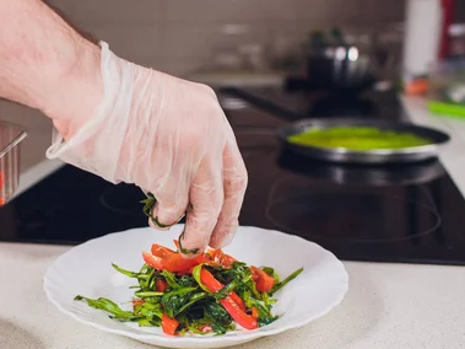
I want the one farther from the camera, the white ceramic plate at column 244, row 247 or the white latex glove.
Of the white ceramic plate at column 244, row 247 and the white latex glove, the more distant from the viewpoint is the white ceramic plate.
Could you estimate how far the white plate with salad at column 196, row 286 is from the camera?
The white plate with salad at column 196, row 286 appears at a camera distance of 887mm.
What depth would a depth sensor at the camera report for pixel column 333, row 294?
The scene depth at pixel column 333, row 294 is 853mm.
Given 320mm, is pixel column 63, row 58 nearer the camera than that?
No
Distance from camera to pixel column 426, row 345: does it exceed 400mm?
Yes
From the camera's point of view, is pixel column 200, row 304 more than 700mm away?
Yes
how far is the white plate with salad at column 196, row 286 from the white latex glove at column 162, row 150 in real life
The distance from the white latex glove at column 162, row 150 to the white plate with salad at column 196, row 286 is 125mm.
